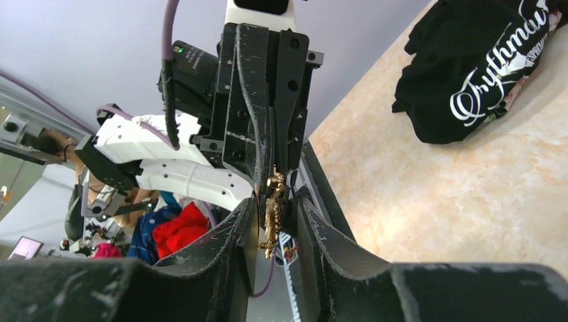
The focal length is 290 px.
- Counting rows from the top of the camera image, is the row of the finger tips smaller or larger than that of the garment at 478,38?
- The row number is larger for the finger tips.
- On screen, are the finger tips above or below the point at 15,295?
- In the camera image, the finger tips are above the point at 15,295.
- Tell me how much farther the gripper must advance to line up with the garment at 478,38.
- Around 31.0 cm forward.
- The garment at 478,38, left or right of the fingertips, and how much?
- 27.7 cm to the right, approximately.
